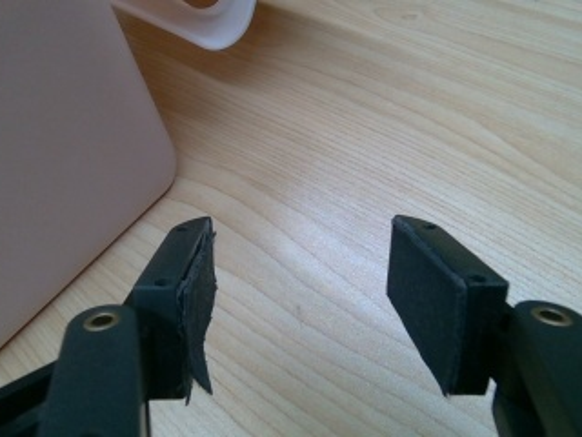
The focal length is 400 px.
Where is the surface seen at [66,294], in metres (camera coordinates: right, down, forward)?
(-0.104, 0.035, 0.176)

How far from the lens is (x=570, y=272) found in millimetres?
168

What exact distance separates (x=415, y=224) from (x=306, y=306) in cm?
8.3

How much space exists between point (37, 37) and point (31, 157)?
0.04m

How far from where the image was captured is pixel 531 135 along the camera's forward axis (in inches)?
8.06

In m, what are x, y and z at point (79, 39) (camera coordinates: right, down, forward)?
(-0.068, -0.057, 0.122)

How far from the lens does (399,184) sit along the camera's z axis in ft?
0.64

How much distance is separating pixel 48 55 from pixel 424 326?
13.0 cm

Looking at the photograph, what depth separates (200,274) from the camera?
0.08 m

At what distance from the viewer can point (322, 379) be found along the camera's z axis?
152 mm

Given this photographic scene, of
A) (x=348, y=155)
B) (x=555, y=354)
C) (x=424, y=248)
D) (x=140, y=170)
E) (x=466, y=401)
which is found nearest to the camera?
(x=555, y=354)

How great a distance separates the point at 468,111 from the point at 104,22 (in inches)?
7.07

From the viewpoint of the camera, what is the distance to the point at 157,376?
7.3cm

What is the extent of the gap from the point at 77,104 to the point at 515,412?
0.487ft

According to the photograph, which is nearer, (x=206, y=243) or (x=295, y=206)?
(x=206, y=243)

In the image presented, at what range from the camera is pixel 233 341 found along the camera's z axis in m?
0.16

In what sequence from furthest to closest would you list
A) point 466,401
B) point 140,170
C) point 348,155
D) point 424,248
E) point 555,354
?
point 348,155 > point 140,170 > point 466,401 > point 424,248 > point 555,354

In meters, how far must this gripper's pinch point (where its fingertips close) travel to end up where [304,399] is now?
0.07

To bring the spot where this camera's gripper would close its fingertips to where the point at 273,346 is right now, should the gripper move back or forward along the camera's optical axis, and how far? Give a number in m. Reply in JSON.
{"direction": "forward", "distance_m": 0.047}

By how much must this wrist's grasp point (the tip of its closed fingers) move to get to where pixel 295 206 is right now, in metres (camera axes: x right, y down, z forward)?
(-0.001, -0.012, 0.081)

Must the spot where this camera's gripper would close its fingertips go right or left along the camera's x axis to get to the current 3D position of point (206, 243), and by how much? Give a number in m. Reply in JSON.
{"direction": "left", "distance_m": 0.023}

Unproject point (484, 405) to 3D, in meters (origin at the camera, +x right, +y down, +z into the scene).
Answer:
(0.069, 0.067, 0.144)

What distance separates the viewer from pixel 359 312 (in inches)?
6.49

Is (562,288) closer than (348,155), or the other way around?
(562,288)

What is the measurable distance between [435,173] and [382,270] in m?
0.06

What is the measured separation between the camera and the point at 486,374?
7.7 cm
